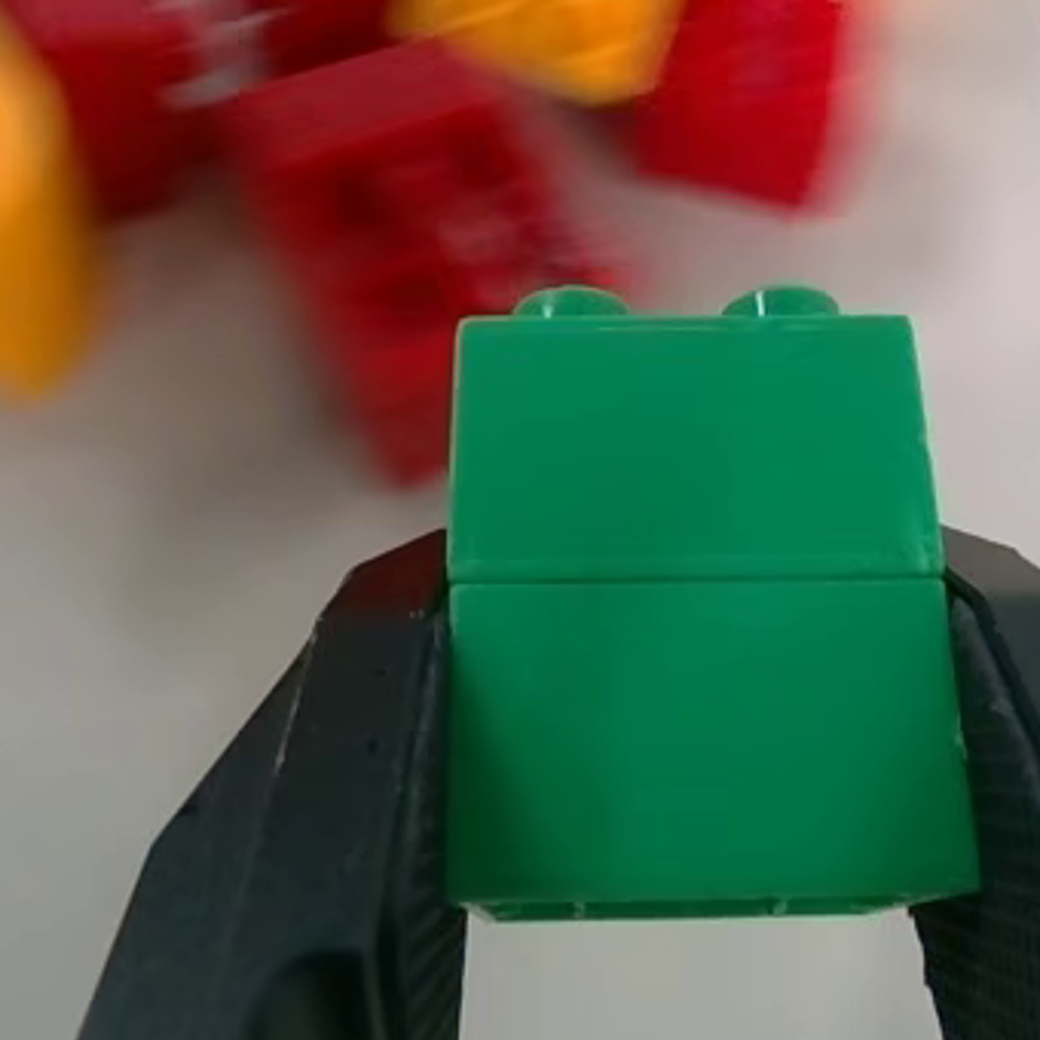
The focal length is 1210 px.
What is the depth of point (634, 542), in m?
0.079
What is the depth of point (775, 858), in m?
0.073
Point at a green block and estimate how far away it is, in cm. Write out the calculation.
Pixel: (692, 631)
Endpoints: (709, 581), (713, 911)
Size in the image = √((713 − 709)² + (911 − 581)²) = 330 px
Real size ≈ 2.0 cm
Depth = focal length × real size / size in the image = 1210 × 2.0 / 330 = 7.3 cm
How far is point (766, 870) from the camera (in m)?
0.072
